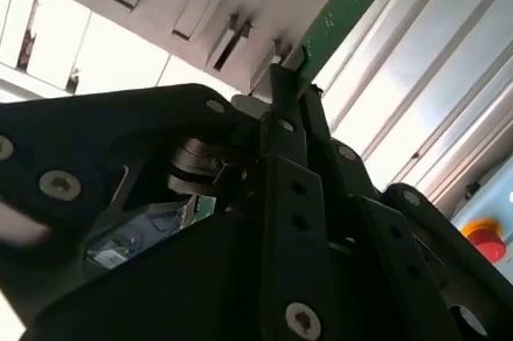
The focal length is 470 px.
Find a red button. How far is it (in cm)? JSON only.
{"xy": [486, 239], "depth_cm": 36.0}
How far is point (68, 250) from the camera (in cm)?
7.2
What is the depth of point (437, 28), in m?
0.330
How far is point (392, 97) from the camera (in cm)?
36.1
